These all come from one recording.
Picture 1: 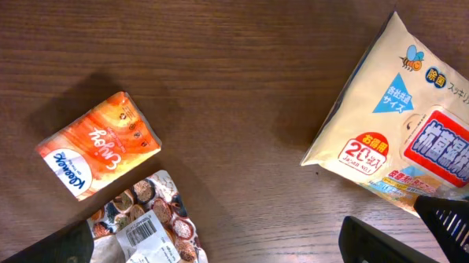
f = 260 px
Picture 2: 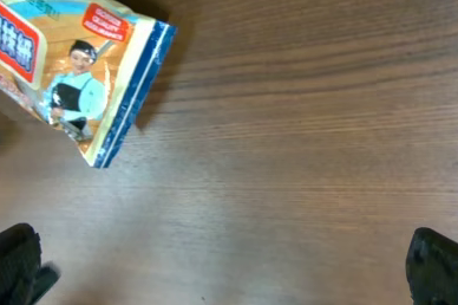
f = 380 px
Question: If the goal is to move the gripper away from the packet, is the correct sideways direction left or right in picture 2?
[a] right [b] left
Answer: [a]

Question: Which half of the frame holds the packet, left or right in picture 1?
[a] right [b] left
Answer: [a]

